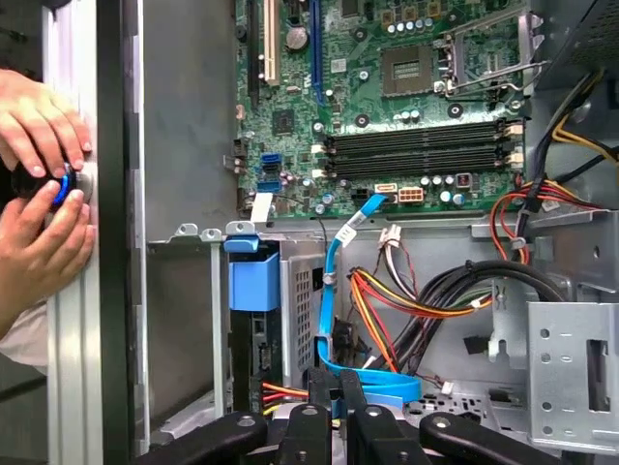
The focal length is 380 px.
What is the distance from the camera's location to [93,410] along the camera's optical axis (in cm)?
44.0

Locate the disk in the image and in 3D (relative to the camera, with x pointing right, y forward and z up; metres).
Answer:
(253, 292), at (-0.030, 0.204, -0.029)

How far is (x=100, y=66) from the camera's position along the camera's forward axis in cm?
21.6

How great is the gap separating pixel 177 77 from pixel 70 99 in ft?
0.81

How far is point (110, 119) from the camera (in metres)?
0.21

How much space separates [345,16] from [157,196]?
0.23 metres

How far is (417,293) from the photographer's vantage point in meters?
0.32

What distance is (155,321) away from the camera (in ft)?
0.83

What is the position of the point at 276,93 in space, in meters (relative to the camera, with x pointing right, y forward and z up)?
(-0.031, 0.353, 0.133)

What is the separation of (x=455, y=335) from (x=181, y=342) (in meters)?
0.22

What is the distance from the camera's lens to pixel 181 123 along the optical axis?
292 mm

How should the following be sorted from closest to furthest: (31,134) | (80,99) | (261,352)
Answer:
(261,352)
(31,134)
(80,99)

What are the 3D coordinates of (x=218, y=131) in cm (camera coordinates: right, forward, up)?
(-8.2, 34.0, 9.5)

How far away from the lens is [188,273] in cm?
29.4

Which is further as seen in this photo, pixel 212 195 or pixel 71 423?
pixel 71 423

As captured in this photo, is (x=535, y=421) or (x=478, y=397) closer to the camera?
(x=535, y=421)

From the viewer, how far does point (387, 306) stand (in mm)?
335

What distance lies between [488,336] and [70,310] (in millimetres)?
455
